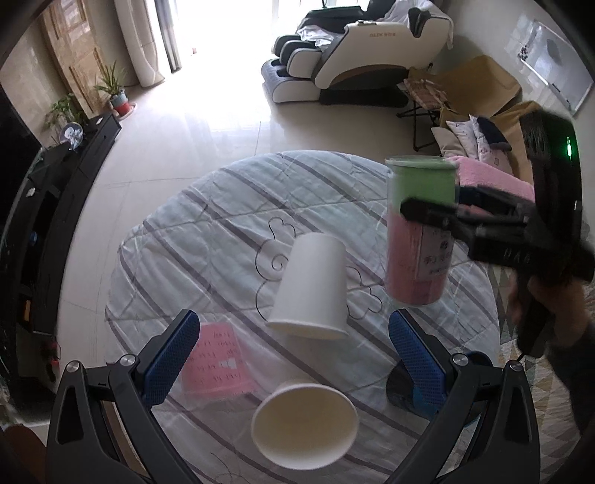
depth of the pink cup seen at [217, 363] - 161 mm.
the round table seen at [186, 231] z distance from camera - 254 mm.
viewer distance to the white paper cup seen at [310, 286] - 183 mm.
point [451, 290] vs the massage chair seen at [357, 63] farther - The massage chair seen at [357, 63].
deeper of point [389, 65] and point [176, 201] - Point [389, 65].
nearest pick (point [185, 371], point [449, 78]) - Point [185, 371].
point [118, 354] z-depth - 191 mm.
camera depth of point [289, 107] - 1421 mm.
